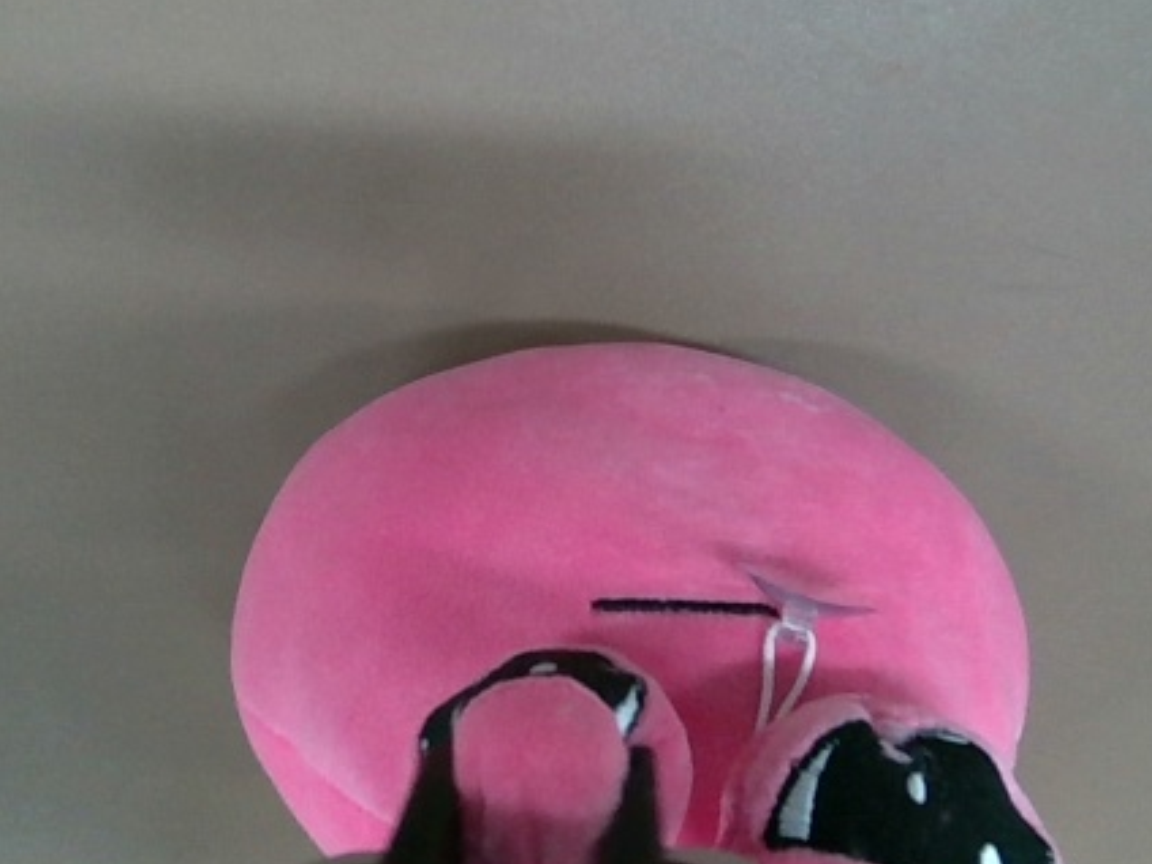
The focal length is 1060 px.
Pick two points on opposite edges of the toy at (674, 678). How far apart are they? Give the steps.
Physical size ~ 21.2 cm
Opposite edges: (239, 706), (1025, 656)
Apparent size = sqrt((1025 - 239)**2 + (706 - 656)**2) = 788 px
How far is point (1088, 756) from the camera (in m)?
0.342
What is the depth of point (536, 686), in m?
0.155
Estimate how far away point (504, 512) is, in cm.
23.9
